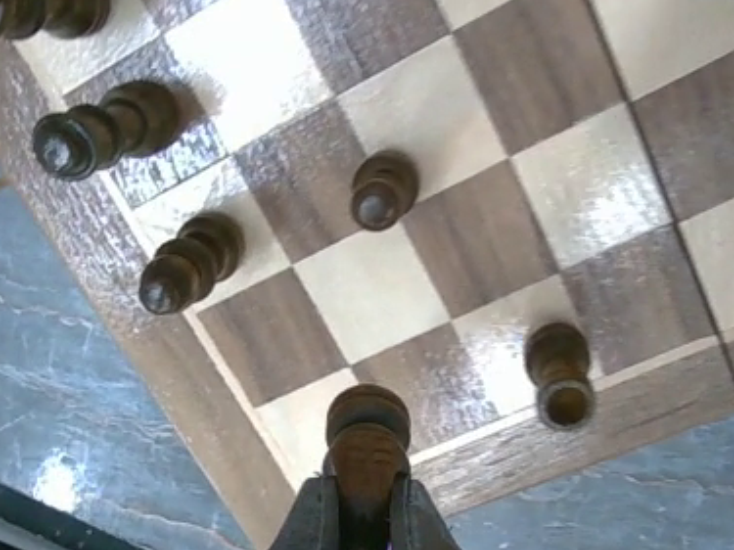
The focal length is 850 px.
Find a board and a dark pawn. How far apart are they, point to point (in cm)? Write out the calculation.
Board: at (689, 151), depth ≈ 19.2 cm
Dark pawn: at (194, 261), depth ≈ 18.7 cm
Difference across the image ≈ 11.5 cm
Depth difference = 19.2 − 18.7 = 0.5 cm
Straight-line distance = √(difference across the image² + depth difference²) = √(11.5² + 0.5²) = 11.5 cm
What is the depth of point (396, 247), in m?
0.209
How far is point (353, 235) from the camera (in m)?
0.209
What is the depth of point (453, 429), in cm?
22.9
